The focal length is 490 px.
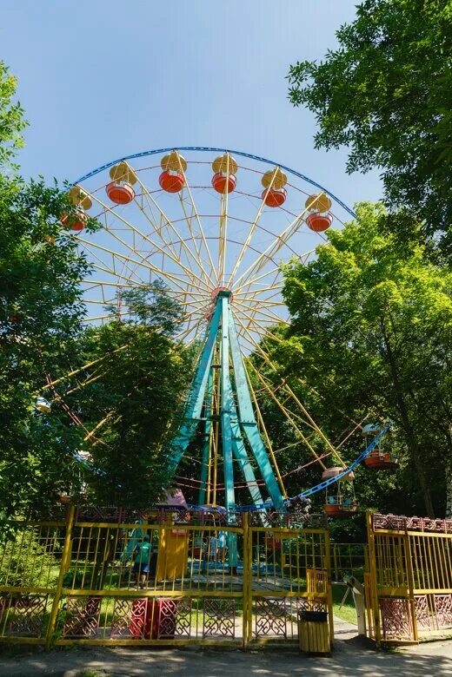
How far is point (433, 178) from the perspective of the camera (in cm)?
591

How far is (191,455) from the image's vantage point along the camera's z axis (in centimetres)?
2806

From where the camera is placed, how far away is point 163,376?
9984 mm

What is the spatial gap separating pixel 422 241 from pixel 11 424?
7.35m

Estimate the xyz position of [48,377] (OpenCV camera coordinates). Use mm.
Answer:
(-2695, 587, 7367)

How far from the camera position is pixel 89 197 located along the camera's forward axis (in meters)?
18.2

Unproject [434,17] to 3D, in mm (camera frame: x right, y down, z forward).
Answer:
(2474, -3817, 5773)

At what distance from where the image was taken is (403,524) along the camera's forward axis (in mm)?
8859

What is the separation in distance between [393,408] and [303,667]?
896 cm

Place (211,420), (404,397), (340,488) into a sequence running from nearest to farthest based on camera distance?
(404,397)
(211,420)
(340,488)

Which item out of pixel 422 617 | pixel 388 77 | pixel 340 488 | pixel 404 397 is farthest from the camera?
pixel 340 488

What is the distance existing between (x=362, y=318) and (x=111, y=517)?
27.7ft

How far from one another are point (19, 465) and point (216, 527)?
3.26 meters

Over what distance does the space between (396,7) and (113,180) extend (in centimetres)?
1324

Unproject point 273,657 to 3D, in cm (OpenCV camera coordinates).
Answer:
(71, 478, 727)

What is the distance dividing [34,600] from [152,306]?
6588mm

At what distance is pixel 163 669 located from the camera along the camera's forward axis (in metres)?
6.36

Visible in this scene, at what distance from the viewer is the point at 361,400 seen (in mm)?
14477

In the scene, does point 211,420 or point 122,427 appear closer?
point 122,427

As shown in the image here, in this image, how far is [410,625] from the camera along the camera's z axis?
328 inches

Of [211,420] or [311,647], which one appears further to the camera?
[211,420]

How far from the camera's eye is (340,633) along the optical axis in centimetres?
940
